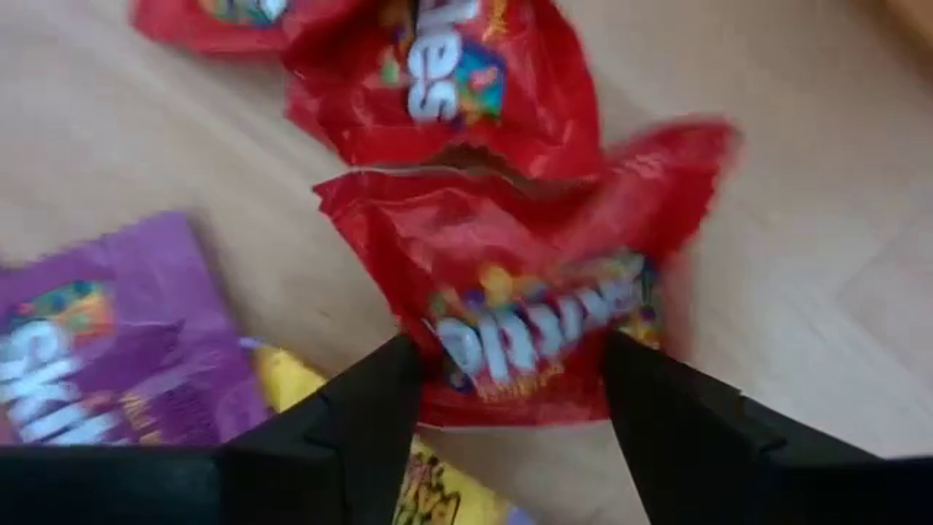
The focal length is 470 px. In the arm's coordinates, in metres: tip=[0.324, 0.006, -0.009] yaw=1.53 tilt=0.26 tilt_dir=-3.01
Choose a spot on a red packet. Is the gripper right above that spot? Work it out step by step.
Red packet: pixel (532, 317)
Going straight down, the gripper lands at: (511, 346)
Error right in the image ≈ 0.003 m
Error up in the image ≈ 0.011 m
Image right, in the arm's axes = (cos(yaw), sin(yaw)) = (cos(1.53), sin(1.53)) = (0.041, 0.999)
Image up, in the arm's axes = (-sin(yaw), cos(yaw)) = (-0.999, 0.041)
Move = error right × image right + error up × image up = 0.003 × (0.041, 0.999) + 0.011 × (-0.999, 0.041) = (-0.011, 0.003) m
Target = tip + move = (0.324, 0.006) + (-0.011, 0.003) = (0.313, 0.009) m
Length of the move = √((-0.011)² + 0.003²) = 0.011 m
Lined up (within 0.02 m)? 0.011 < 0.02, so yes
